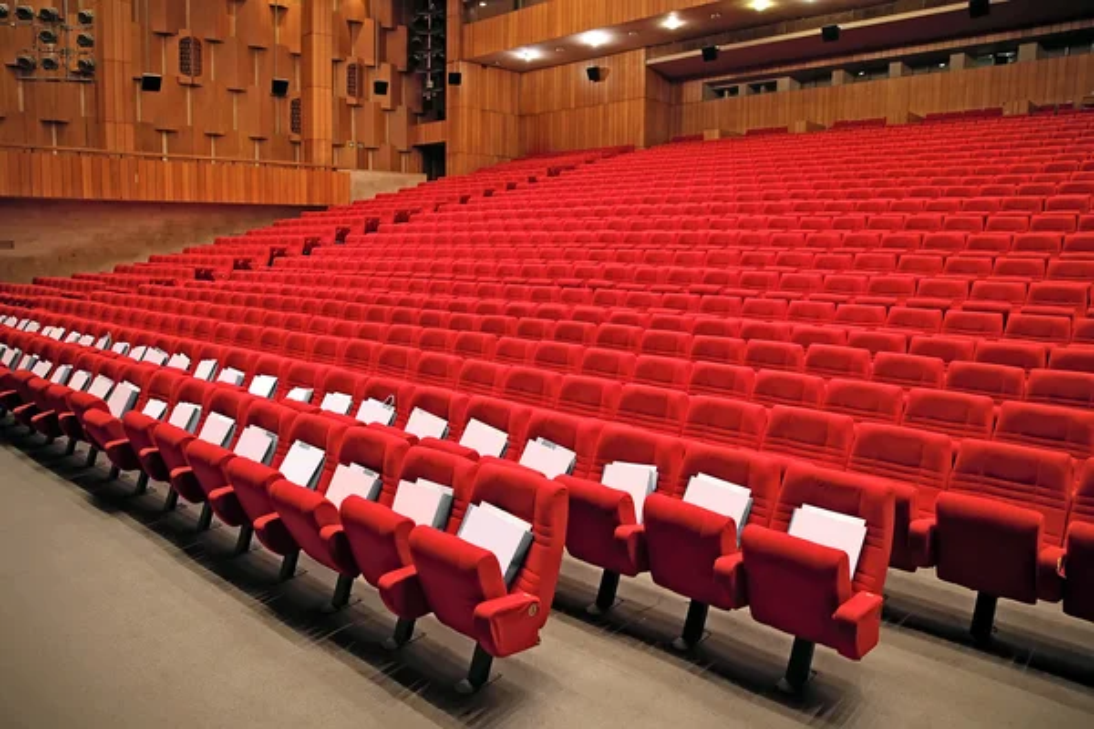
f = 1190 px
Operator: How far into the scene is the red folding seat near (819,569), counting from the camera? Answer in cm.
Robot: 421.9
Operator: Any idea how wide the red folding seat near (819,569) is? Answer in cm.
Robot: 52.6
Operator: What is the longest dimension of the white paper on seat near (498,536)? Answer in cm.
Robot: 29.5
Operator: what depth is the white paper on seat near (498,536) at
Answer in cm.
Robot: 459.1
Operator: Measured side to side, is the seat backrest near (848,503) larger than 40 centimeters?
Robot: yes
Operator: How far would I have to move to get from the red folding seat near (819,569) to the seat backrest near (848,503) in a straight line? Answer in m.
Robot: 0.499
